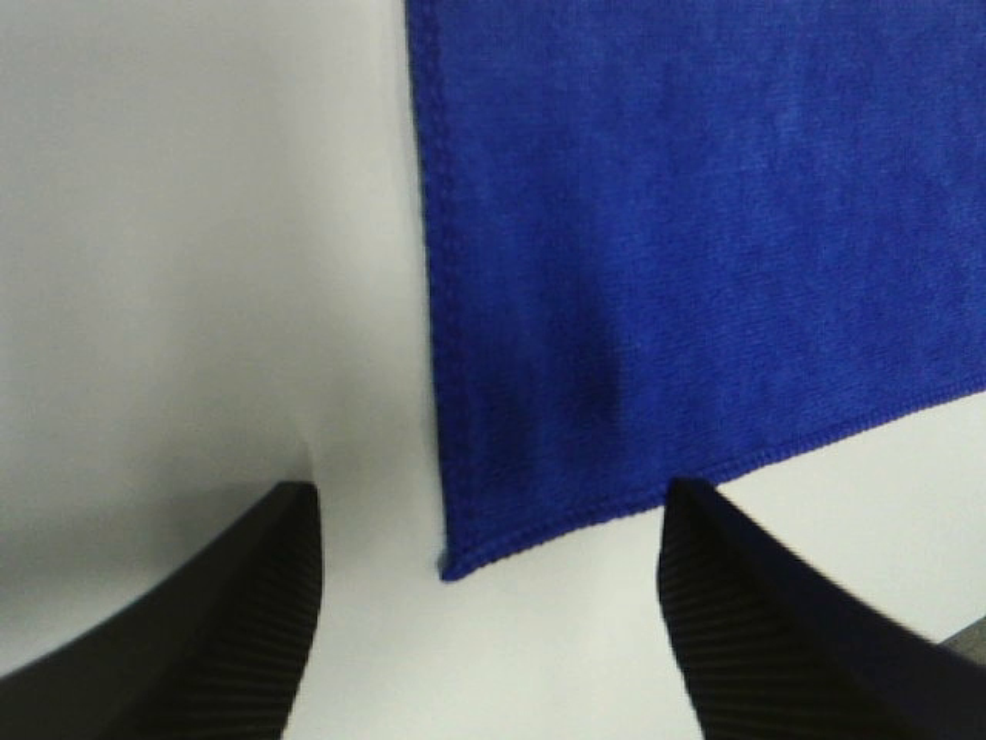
The gripper is lined up with the towel at pixel x=706, y=208 once it moves 4.3 centimetres right and 4.3 centimetres up.
The towel at pixel x=706, y=208 lies ahead of the gripper tips, along the gripper axis, by 4.7 centimetres.
